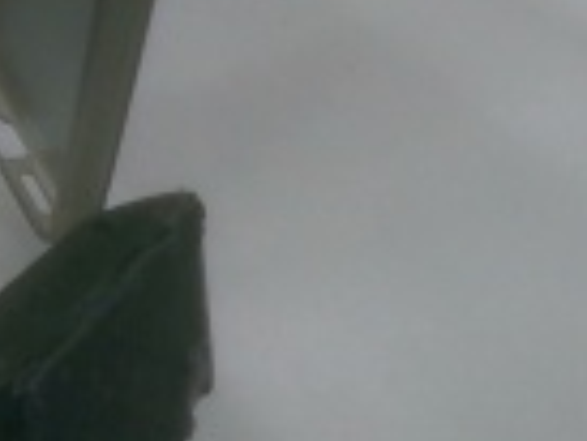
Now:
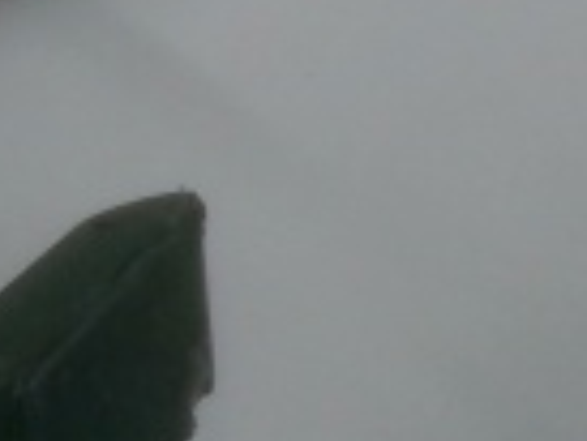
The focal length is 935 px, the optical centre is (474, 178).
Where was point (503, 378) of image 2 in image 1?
[528, 388]
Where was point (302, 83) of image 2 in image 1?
[342, 74]
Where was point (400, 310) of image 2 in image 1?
[431, 311]
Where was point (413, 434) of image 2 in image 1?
[439, 434]
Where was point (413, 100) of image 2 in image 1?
[451, 104]
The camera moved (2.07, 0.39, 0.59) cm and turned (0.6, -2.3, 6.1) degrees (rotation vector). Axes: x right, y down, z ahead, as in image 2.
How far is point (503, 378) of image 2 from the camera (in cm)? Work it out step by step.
Same point in image 1: (528, 388)
Lens distortion: small
With the camera's turn undone = (528, 388) rotated by (-0.6, 2.3, -6.1) degrees = (589, 390)
Parallax in x = 589 - 503 = 86 px
Pixels from centre = 589 - 474 = 115 px
Depth = (focal length * move right - pixels from centre * move ahead) / parallax = (935 * 2.07 - 115 * 0.59) / 86 = (1935.45 - 67.85) / 86 = 1867.6 / 86 = 21.7 cm
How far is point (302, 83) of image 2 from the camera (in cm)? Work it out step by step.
Same point in image 1: (342, 74)
Lens distortion: small
With the camera's turn undone = (342, 74) rotated by (-0.6, 2.3, -6.1) degrees = (370, 97)
Parallax in x = 370 - 302 = 68 px
Pixels from centre = 370 - 474 = -104 px
Depth = (focal length * move right - pixels from centre * move ahead) / parallax = (935 * 2.07 - (-104) * 0.59) / 68 = (1935.45 - (-61.36)) / 68 = 1996.81 / 68 = 29.4 cm
